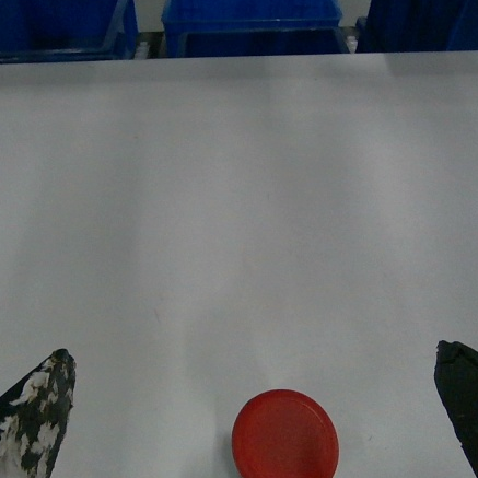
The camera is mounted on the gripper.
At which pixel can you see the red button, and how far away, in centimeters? (x=284, y=445), 15.9 centimeters
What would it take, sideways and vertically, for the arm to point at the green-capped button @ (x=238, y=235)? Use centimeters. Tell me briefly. I can't answer that: there isn't a green-capped button in the photo.
